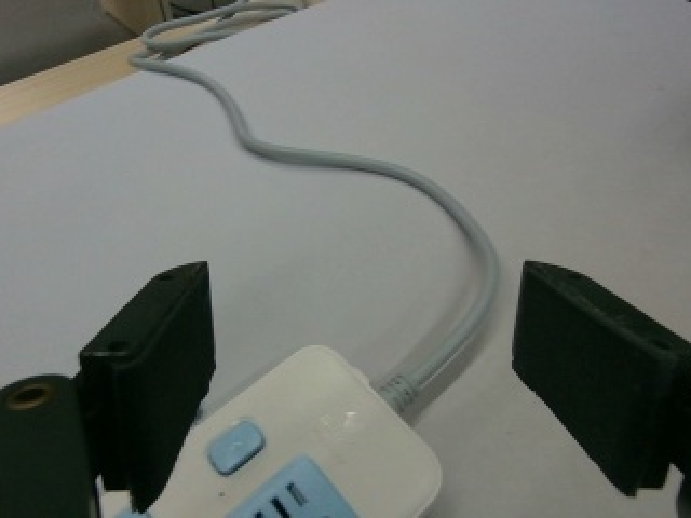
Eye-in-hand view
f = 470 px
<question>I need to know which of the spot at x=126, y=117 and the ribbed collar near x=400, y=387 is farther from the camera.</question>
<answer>the spot at x=126, y=117</answer>
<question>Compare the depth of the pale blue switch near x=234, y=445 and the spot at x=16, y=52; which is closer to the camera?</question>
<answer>the pale blue switch near x=234, y=445</answer>
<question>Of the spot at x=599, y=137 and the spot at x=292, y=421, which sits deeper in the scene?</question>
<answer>the spot at x=599, y=137</answer>
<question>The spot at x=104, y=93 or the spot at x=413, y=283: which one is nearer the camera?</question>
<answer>the spot at x=413, y=283</answer>
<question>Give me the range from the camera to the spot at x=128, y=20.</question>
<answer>about 1.341 metres</answer>
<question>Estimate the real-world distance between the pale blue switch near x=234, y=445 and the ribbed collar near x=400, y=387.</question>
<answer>about 0.066 metres</answer>
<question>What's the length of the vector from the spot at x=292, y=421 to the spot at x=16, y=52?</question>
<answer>about 1.626 metres</answer>
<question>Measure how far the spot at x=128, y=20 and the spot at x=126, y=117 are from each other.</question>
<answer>about 1.274 metres</answer>
